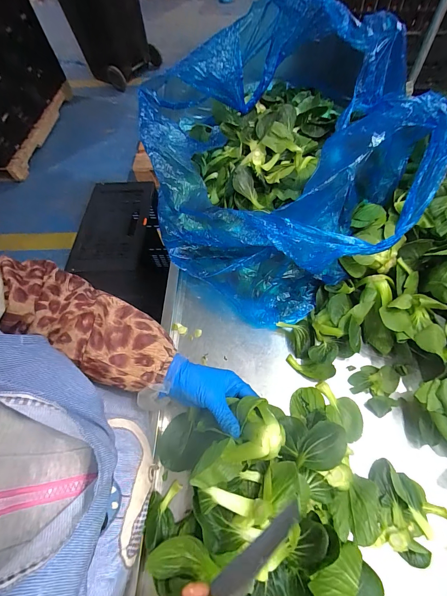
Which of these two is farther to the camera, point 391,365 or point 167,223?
point 167,223

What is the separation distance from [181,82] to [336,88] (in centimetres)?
37.9

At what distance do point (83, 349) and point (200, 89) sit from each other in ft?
1.684

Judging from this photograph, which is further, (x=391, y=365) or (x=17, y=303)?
(x=391, y=365)

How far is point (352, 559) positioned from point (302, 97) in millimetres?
757

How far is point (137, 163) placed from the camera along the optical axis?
176.8cm

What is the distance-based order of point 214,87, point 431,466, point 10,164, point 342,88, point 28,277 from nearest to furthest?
1. point 28,277
2. point 431,466
3. point 214,87
4. point 342,88
5. point 10,164

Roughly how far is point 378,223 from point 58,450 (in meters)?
0.517

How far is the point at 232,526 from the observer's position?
340mm

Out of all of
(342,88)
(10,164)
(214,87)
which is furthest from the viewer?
(10,164)

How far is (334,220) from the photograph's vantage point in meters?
0.358

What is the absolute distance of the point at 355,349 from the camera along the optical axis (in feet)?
1.393

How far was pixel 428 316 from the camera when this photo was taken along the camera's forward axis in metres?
0.416

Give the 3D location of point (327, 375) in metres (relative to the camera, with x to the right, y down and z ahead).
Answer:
(0.159, 0.116, 0.432)

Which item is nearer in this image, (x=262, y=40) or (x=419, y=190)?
(x=419, y=190)

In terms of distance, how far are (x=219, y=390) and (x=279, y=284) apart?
20.7cm

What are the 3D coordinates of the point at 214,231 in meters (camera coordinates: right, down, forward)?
(-0.012, -0.102, 0.432)

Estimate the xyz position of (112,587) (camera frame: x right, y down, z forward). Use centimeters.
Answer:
(-10.4, 27.5, 28.6)

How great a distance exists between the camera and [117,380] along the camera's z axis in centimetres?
34.0

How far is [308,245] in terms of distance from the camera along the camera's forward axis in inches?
13.53

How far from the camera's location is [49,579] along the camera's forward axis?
0.195m

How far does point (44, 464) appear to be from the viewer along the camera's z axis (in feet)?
0.727

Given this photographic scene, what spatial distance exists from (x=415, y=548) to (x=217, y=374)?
303 millimetres
